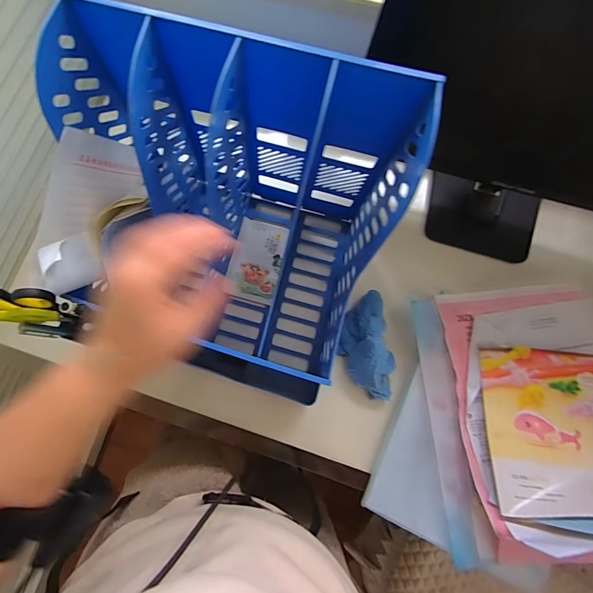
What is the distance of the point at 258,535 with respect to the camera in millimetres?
339

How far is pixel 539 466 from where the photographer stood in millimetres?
495

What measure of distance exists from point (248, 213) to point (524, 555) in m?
0.58

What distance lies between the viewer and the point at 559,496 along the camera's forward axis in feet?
1.56

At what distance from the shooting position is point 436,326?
52.0cm

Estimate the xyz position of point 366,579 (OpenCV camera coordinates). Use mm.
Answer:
(134, 570, 812)

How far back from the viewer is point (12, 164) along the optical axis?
479mm

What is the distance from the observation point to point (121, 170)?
40.8 cm

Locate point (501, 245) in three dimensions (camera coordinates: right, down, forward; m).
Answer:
(0.327, -0.090, 0.608)

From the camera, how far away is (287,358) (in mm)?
531

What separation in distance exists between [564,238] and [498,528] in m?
0.44

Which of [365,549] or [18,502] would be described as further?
[365,549]

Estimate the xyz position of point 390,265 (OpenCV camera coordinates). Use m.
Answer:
(0.146, -0.057, 0.586)

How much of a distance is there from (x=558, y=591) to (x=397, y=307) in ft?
2.12

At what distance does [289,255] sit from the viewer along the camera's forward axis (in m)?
0.55

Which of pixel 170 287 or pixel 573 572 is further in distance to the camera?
pixel 573 572

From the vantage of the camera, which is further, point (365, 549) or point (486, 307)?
point (365, 549)

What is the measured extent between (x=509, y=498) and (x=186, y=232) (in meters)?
0.48

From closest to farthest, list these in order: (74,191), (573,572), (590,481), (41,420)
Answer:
(41,420)
(74,191)
(590,481)
(573,572)

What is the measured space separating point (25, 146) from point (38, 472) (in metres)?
0.51

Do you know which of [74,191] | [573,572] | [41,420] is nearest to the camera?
[41,420]

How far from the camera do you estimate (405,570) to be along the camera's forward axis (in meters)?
0.77

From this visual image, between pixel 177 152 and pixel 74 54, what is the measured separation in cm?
14.2
